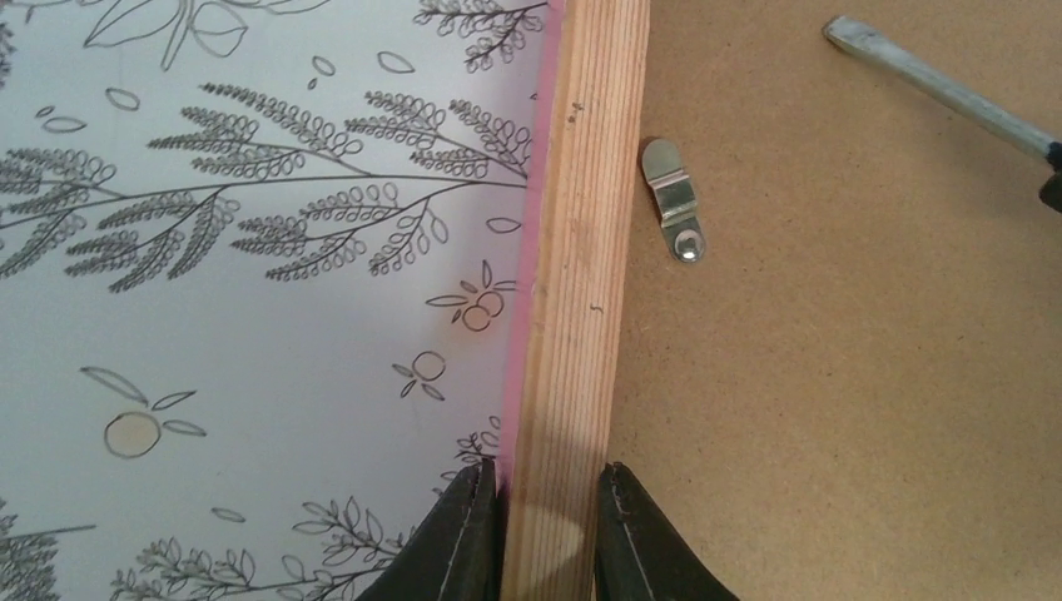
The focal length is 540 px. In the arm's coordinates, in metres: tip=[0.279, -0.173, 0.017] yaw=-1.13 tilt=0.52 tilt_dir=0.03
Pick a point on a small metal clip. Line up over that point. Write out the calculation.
Small metal clip: at (669, 182)
Spot straight below the gripper: (543, 494)
Gap right in the image ≈ 0.026 m
Gap up in the image ≈ 0.057 m
Image right, in the arm's axes = (cos(yaw), sin(yaw)) = (cos(-1.13), sin(-1.13)) = (0.427, -0.904)
Image up, in the arm's axes = (-sin(yaw), cos(yaw)) = (0.904, 0.427)
Move = gap right · image right + gap up · image up = 0.026 · (0.427, -0.904) + 0.057 · (0.904, 0.427) = (0.063, 0.001) m
Target = tip + move = (0.279, -0.173) + (0.063, 0.001) = (0.342, -0.172) m
Length of the move = √(0.063² + 0.001²) = 0.063 m
Lined up before the move (within 0.02 m)? 0.063 ≥ 0.02, so no
